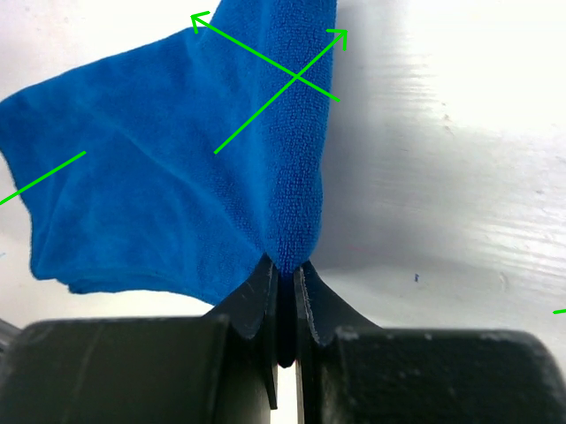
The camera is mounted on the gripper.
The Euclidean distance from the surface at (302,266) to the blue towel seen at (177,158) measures 11.1 cm.
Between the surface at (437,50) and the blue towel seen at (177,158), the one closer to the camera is the surface at (437,50).
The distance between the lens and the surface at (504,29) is 13.5 cm.
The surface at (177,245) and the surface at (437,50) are 17.0 cm apart.
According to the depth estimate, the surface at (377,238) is 17.7 cm from the camera.
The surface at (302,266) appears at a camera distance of 12.2 cm.
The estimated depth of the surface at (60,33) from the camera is 23.9 cm.
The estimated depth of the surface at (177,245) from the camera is 21.0 cm.
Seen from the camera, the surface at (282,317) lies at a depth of 10.9 cm.
